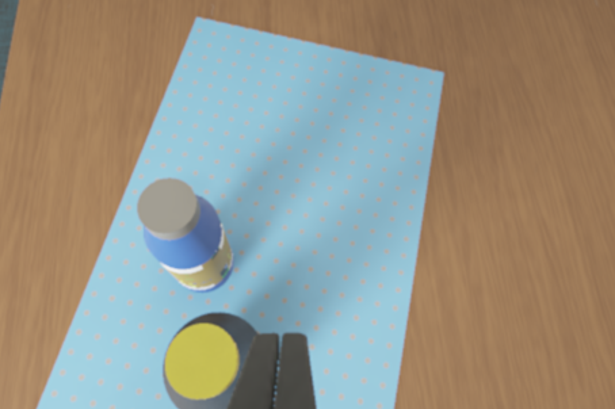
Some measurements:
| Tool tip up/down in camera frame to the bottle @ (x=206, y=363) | down |
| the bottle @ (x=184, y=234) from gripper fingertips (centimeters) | 14.4 |
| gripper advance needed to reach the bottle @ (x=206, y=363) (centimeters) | 6.9 |
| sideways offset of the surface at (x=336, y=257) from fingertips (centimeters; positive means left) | -2.6 |
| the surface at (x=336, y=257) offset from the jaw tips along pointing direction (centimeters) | 24.3 |
